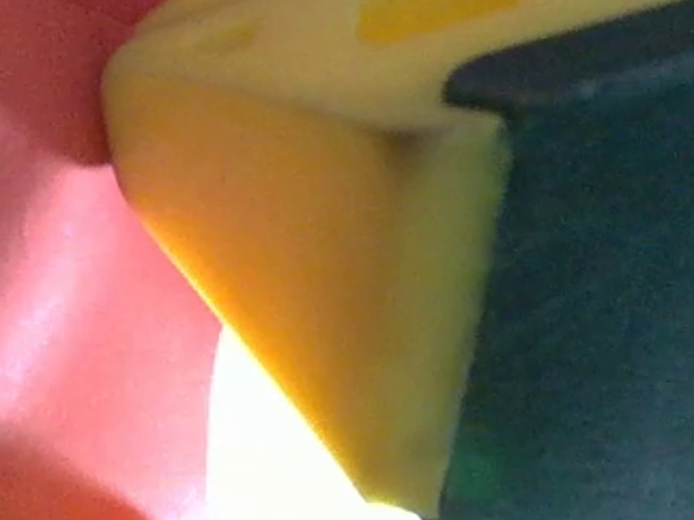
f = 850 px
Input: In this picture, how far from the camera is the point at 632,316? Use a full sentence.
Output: Relative to the camera, the point at 632,316 sits at a depth of 46 millimetres.
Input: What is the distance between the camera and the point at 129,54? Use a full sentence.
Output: The scene depth at the point at 129,54 is 64 millimetres.
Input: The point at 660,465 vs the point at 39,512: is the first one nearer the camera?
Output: yes
